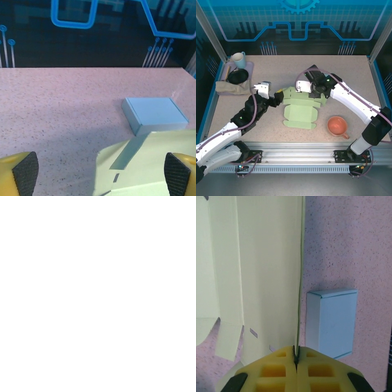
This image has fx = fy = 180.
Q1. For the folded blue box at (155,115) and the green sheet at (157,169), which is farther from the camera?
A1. the folded blue box

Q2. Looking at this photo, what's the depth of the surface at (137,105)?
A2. 47.6 centimeters

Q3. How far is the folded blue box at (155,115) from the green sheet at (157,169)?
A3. 22.8 centimeters

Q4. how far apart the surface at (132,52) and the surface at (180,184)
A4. 65.5 centimeters

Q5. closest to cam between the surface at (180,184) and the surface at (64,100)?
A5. the surface at (180,184)

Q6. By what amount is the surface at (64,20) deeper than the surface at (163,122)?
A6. 7.7 centimeters

